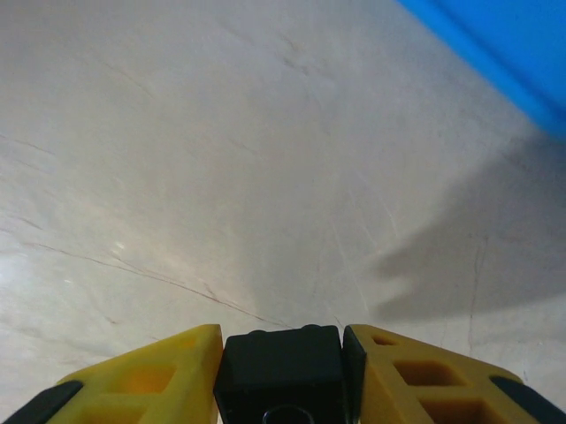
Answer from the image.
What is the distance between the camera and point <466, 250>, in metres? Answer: 0.113 m
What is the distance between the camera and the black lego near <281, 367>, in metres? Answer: 0.079 m
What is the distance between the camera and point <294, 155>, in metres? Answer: 0.105 m
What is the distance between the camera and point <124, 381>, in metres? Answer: 0.067 m
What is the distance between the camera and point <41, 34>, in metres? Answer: 0.097 m
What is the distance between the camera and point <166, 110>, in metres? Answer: 0.102 m
